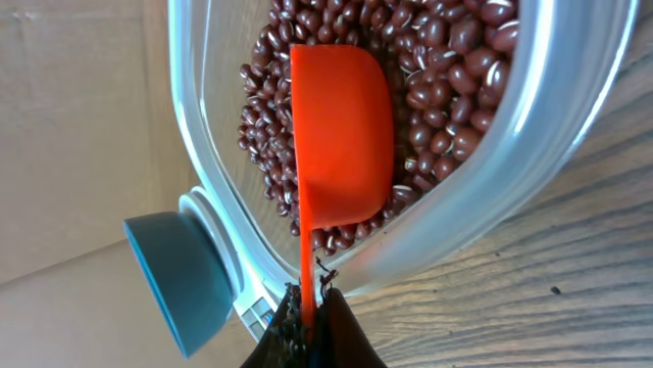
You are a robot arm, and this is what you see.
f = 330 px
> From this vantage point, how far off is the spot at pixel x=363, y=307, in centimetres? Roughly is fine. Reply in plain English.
The spot at pixel x=363, y=307 sits 24 centimetres from the camera.
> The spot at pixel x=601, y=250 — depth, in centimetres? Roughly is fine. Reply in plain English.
In this image, the depth of the spot at pixel x=601, y=250 is roughly 11 centimetres.
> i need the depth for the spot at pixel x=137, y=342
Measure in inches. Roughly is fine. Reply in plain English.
Along the camera's viewing axis, the spot at pixel x=137, y=342 is 38 inches out.
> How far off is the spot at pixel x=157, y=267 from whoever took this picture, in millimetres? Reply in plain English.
Along the camera's viewing axis, the spot at pixel x=157, y=267 is 303 millimetres out.
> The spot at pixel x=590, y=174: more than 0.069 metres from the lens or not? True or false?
true
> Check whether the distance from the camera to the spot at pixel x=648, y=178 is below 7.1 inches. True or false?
true
